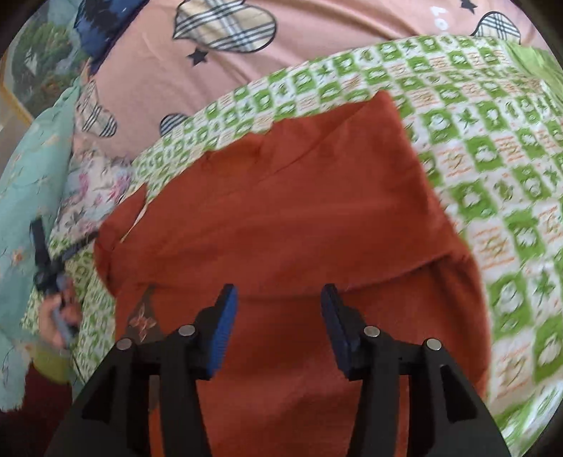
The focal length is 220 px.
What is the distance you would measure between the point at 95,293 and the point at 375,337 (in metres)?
0.65

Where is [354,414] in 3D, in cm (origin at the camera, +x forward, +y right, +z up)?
(9.9, 4.8, -12.1)

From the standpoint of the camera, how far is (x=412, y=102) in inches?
7.79

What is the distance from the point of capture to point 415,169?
0.17 metres

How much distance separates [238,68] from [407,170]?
36.7 centimetres

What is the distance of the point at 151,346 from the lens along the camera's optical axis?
0.223 ft

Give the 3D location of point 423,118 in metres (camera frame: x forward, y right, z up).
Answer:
(0.187, 0.160, 0.125)

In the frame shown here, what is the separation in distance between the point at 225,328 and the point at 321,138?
239 millimetres

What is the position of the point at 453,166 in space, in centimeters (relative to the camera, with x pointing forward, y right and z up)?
(15.7, 16.5, 6.0)

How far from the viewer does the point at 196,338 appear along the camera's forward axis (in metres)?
0.07

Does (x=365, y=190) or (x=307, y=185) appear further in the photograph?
(x=307, y=185)

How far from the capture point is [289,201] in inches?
9.58

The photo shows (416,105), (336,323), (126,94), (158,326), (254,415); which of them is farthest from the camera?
(126,94)

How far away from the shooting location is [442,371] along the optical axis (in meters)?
0.05

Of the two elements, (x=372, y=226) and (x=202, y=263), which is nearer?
(x=372, y=226)

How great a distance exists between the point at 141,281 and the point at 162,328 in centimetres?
10.6

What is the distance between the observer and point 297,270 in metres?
0.19

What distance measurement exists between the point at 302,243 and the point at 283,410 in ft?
0.49

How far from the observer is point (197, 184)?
0.35 metres

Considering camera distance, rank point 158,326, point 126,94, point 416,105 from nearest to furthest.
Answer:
point 416,105
point 158,326
point 126,94

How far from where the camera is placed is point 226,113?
15.53 inches

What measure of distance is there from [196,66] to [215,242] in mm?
374
